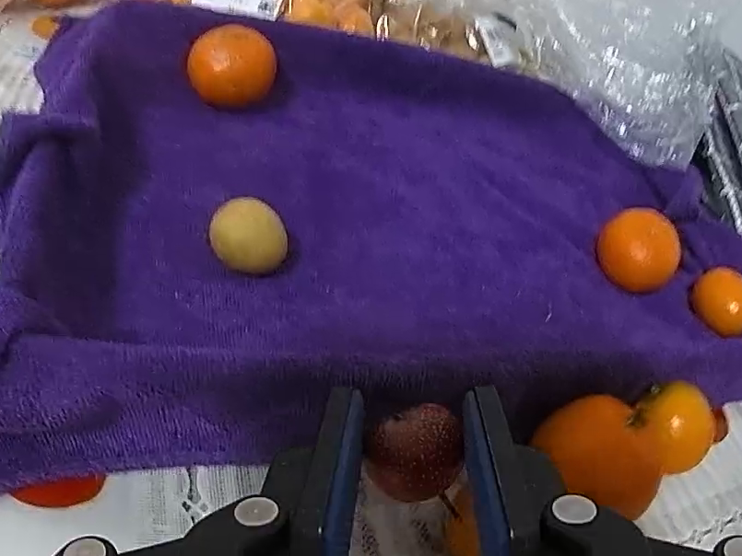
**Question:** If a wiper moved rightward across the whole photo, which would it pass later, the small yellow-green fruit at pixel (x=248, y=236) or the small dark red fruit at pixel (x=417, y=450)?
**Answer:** the small dark red fruit

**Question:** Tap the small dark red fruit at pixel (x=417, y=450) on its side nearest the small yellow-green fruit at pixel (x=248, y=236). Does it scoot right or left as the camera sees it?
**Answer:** right

